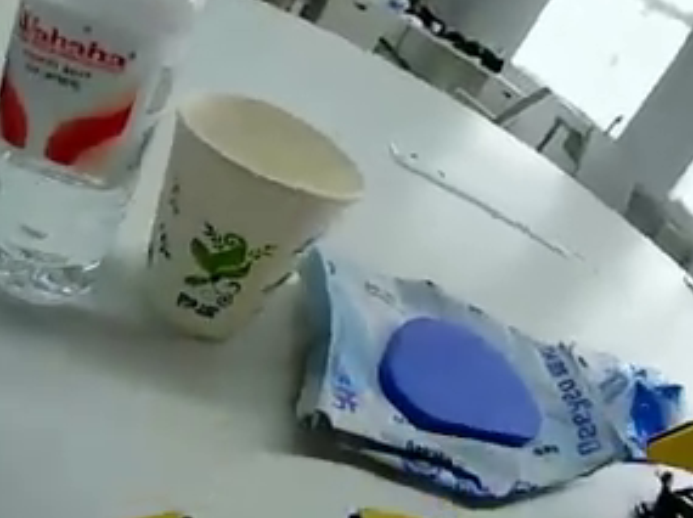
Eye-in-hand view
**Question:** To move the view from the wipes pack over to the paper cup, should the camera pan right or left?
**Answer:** left

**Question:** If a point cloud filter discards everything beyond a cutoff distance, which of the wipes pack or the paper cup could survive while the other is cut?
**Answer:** the paper cup

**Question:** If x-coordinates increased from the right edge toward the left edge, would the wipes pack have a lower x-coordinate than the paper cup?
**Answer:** yes

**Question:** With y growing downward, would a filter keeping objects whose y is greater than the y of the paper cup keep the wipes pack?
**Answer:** yes

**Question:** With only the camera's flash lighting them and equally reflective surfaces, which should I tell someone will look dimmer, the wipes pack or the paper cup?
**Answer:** the wipes pack

